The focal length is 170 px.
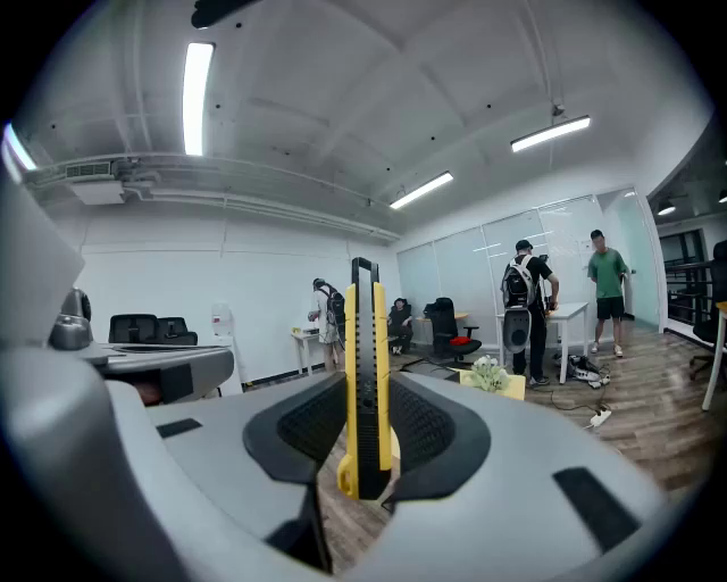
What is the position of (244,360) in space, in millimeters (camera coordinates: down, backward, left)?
(1050, -2134, 1848)

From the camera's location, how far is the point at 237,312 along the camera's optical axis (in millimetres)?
2169

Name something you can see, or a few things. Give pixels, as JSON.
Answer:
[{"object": "yellow-and-black utility knife", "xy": [365, 375]}]

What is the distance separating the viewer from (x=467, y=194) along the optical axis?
295.6 centimetres

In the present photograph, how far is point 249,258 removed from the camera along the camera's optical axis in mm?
2354

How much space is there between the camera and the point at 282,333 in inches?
101.21

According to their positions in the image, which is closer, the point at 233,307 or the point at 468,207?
the point at 233,307

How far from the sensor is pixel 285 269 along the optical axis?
107.80 inches

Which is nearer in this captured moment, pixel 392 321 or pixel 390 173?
pixel 390 173

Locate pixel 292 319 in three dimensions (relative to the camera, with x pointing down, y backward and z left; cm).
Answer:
(49.5, -271.5, 127.7)

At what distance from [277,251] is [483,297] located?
12.327 ft

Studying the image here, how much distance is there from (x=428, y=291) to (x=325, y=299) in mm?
2427

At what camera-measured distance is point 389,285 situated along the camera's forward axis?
13.620 feet

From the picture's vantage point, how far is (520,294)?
4.725 feet

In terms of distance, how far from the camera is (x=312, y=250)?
10.270 ft

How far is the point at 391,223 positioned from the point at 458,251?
199.6cm

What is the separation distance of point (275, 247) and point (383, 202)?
2.07m

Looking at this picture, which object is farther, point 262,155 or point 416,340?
point 416,340
